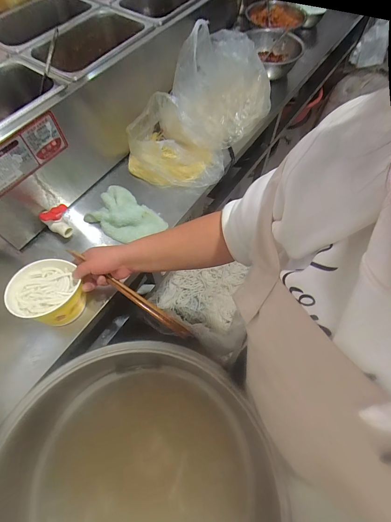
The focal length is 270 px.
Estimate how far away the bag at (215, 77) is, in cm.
66.2
